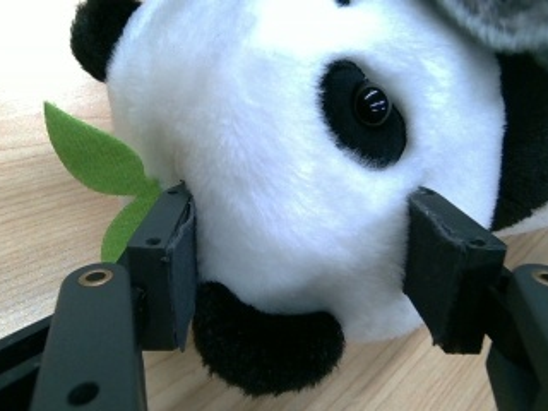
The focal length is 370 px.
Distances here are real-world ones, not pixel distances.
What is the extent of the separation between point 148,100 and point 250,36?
3.0 centimetres

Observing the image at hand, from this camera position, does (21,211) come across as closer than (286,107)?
No

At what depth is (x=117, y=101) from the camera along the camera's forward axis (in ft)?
0.323

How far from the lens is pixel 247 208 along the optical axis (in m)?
0.077

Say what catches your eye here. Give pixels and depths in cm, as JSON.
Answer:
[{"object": "leaf", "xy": [98, 161], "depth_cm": 10.4}]

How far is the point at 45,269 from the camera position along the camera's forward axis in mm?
124

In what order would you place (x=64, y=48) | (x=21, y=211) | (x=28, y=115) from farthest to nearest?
(x=64, y=48) → (x=28, y=115) → (x=21, y=211)

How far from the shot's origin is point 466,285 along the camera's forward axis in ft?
0.213

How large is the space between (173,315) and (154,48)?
61 mm

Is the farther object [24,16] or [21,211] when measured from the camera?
[24,16]

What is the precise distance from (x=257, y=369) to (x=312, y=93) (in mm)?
60

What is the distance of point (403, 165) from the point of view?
0.083 m

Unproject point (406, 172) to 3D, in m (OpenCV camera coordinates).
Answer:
(0.029, -0.007, 0.083)

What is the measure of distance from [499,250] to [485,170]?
4.0 centimetres

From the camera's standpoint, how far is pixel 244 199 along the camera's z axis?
0.077m

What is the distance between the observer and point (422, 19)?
0.091 meters

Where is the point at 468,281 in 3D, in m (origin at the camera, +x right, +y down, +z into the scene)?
(0.033, 0.013, 0.065)

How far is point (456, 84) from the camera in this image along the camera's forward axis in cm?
9.5
